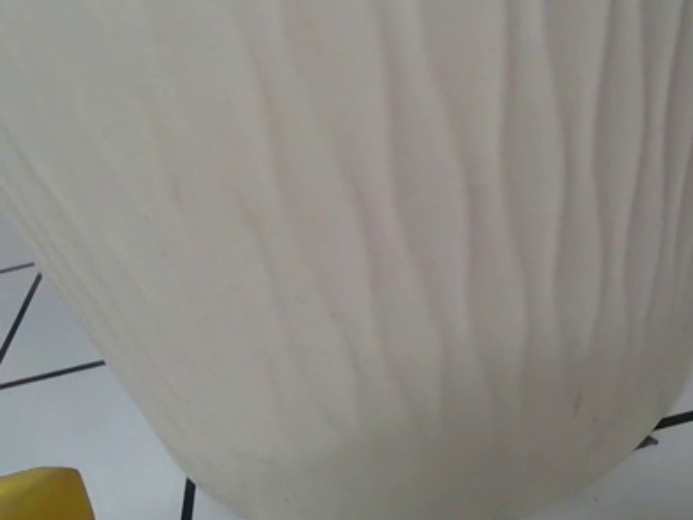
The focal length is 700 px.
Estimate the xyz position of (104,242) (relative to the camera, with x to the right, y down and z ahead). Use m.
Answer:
(-0.050, -0.004, 0.151)

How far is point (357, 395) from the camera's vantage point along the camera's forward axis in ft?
0.537

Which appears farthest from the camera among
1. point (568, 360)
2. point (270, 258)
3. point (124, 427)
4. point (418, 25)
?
point (124, 427)

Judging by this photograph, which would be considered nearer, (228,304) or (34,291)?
(228,304)

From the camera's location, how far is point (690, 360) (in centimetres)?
22.7

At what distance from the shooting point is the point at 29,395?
0.306m

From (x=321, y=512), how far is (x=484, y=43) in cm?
14.1

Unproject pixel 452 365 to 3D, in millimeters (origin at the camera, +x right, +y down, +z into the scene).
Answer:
(24, 24, 158)

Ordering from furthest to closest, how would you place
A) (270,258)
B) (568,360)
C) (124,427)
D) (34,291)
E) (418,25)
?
(34,291), (124,427), (568,360), (270,258), (418,25)

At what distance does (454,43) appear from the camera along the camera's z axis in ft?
0.367

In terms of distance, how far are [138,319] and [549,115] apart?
0.340ft

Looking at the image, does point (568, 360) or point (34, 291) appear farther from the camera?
point (34, 291)

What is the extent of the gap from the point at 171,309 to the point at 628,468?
0.475 feet

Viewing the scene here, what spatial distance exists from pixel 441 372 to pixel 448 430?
0.070 feet

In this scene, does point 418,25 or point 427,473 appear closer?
point 418,25

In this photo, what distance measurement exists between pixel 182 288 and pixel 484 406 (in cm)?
7.6

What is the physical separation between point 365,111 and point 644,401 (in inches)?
5.12

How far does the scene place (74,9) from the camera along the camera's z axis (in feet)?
0.368

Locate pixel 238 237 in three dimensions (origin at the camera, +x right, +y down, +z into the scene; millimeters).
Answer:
(-20, -4, 137)

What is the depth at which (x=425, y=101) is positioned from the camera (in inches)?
4.63

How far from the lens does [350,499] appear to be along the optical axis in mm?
192

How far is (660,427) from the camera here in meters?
0.216

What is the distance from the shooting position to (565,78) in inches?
4.73
